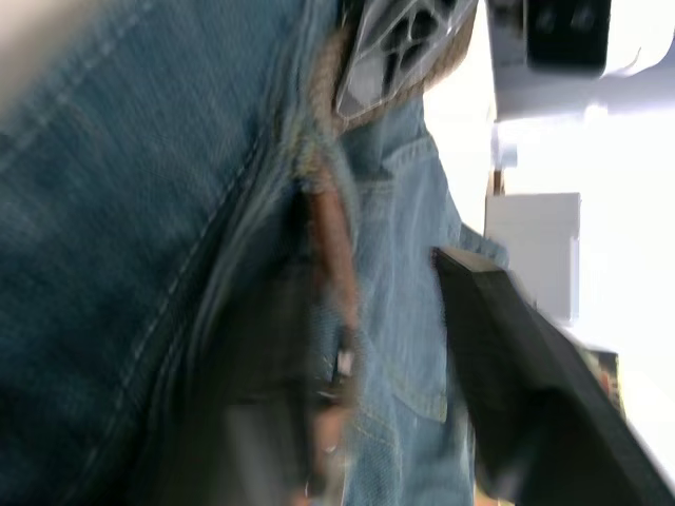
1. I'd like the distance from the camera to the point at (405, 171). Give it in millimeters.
202 millimeters
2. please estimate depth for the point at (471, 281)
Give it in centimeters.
7.5 centimeters
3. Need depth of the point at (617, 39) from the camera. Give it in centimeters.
14.8 centimeters
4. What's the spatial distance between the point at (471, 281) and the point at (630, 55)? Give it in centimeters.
13.9 centimeters
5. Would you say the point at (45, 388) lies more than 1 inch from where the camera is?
Yes
